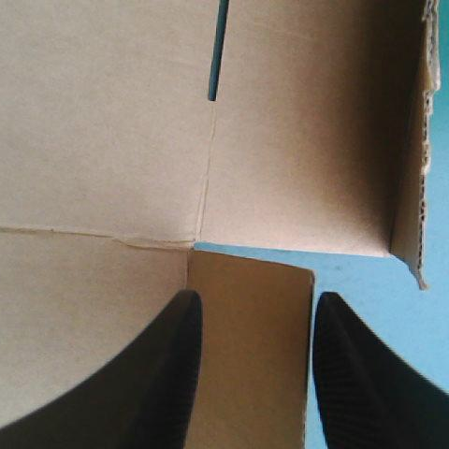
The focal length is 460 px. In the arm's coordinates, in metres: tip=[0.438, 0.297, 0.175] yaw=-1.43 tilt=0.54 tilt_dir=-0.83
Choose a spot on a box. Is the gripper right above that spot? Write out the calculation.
Box: at (101, 164)
Going straight down, the gripper lands at: (171, 266)
Gap right in the image ≈ -0.028 m
Gap up in the image ≈ 0.042 m
Image right, in the arm's axes = (cos(yaw), sin(yaw)) = (cos(-1.43), sin(-1.43)) = (0.140, -0.990)
Image up, in the arm's axes = (-sin(yaw), cos(yaw)) = (0.990, 0.140)
Move = gap right × image right + gap up × image up = -0.028 × (0.140, -0.990) + 0.042 × (0.990, 0.140) = (0.038, 0.034) m
Goal = tip + move = (0.438, 0.297) + (0.038, 0.034) = (0.476, 0.331) m
Length of the move = √(0.038² + 0.034²) = 0.051 m
Lined up (within 0.02 m)? 0.051 ≥ 0.02, so no
